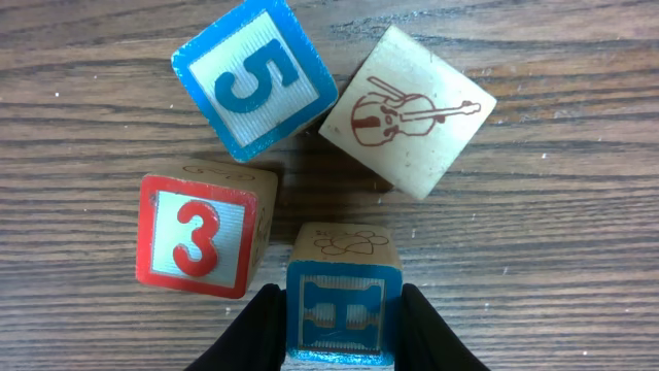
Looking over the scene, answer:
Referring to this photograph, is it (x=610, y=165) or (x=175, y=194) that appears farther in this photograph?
(x=610, y=165)

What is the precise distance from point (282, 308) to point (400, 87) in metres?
0.064

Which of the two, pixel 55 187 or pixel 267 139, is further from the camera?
pixel 55 187

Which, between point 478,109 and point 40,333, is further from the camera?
point 40,333

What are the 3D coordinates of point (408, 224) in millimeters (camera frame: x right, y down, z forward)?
(26, 13, 114)

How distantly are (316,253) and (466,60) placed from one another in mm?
74

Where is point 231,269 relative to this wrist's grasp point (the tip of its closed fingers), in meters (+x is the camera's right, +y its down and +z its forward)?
(-0.025, -0.012, -0.009)

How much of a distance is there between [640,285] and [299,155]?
128 millimetres

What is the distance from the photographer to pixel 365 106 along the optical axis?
0.077 metres

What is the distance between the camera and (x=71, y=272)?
0.396 feet

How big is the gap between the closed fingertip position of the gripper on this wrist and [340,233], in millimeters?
21

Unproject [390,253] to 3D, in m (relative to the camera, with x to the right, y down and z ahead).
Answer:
(0.016, 0.018, 0.092)

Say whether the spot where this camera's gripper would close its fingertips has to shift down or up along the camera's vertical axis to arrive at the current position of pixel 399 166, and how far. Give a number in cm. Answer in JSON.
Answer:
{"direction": "up", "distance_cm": 3.8}

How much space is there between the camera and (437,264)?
0.117 metres

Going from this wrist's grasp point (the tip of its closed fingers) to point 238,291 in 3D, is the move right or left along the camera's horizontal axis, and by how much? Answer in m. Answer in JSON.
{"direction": "left", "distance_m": 0.023}

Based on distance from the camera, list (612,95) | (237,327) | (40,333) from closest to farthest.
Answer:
(237,327) < (612,95) < (40,333)

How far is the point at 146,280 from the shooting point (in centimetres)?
8.7

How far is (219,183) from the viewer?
0.083m

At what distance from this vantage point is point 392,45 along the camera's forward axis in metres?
0.074

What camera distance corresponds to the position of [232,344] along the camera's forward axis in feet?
0.204

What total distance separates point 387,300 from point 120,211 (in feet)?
0.311

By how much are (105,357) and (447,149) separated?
0.145 meters

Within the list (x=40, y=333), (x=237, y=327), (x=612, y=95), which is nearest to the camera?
(x=237, y=327)

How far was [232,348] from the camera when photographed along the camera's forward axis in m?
0.061

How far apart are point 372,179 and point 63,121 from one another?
104 millimetres

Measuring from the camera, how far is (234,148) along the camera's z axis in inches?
3.14

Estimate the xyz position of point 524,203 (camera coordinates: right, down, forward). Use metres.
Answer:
(0.065, 0.006, 0.112)
